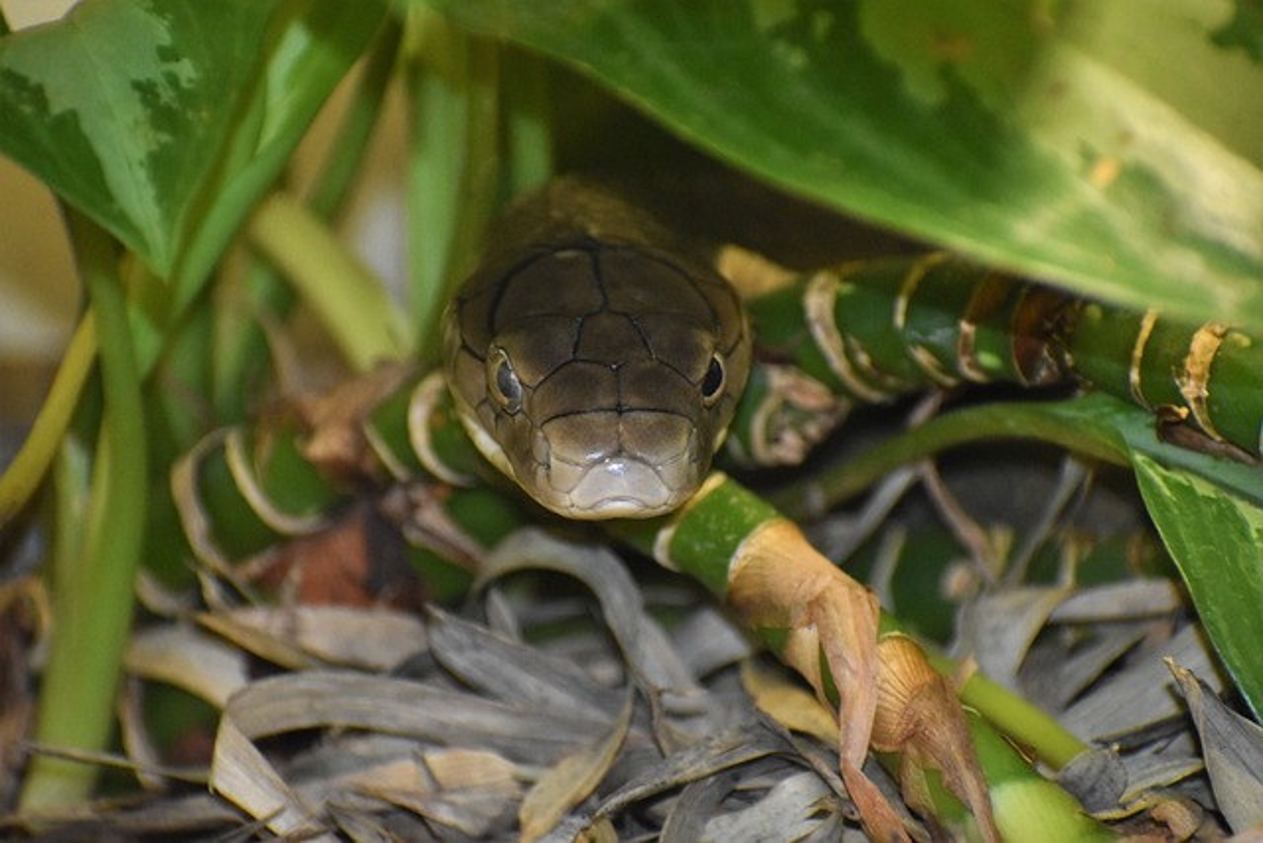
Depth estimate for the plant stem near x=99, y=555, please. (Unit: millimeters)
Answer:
Measured from the camera, the plant stem near x=99, y=555 is 361 millimeters away.
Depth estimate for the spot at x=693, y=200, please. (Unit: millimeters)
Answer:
Measured from the camera, the spot at x=693, y=200 is 445 millimeters away.
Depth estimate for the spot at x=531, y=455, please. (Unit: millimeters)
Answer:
Measured from the camera, the spot at x=531, y=455 is 334 millimeters away.
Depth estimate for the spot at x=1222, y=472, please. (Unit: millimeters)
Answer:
Measured from the camera, the spot at x=1222, y=472 is 314 millimeters away.
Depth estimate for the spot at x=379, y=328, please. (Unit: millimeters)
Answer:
Measured from the camera, the spot at x=379, y=328 is 413 millimeters away.
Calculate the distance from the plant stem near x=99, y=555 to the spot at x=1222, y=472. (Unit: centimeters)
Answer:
The real-world distance between the plant stem near x=99, y=555 and the spot at x=1222, y=472 is approximately 17.5 centimeters.
